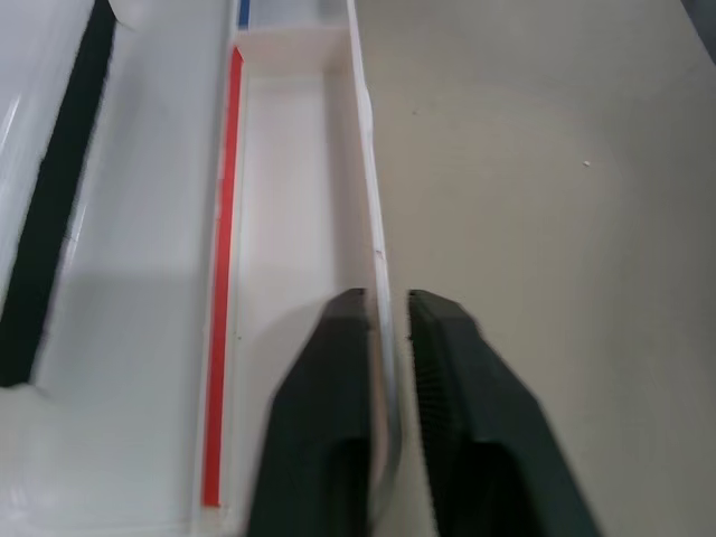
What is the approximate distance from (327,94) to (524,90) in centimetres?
7.3

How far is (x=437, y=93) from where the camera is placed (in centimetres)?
16.0

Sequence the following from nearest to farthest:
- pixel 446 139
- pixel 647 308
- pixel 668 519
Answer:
pixel 668 519
pixel 647 308
pixel 446 139

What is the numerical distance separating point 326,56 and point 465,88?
5.3 centimetres

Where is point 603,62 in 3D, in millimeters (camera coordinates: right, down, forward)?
(98, -82, 171)

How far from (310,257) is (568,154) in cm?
9.5

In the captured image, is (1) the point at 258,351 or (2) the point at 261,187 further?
(2) the point at 261,187

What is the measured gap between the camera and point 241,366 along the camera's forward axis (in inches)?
4.45

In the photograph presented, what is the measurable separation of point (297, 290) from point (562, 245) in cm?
8.0

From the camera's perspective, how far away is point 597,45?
0.575 feet

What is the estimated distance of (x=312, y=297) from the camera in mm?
124

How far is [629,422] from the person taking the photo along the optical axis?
0.352 feet

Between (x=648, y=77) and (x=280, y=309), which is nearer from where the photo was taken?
(x=280, y=309)

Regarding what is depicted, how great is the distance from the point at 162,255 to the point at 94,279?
0.060 ft

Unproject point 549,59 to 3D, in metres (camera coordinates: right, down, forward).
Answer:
(0.077, -0.083, 0.171)

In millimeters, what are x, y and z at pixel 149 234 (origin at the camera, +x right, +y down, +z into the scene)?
(-59, -11, 127)

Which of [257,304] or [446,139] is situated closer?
[257,304]

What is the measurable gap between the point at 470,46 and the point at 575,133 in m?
0.056

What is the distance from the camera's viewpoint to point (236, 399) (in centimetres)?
10.9

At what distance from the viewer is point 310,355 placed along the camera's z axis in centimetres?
7.2

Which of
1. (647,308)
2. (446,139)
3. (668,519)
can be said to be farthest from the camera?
(446,139)

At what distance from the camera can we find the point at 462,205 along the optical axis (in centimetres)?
13.8

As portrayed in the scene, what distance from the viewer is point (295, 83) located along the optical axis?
0.162m
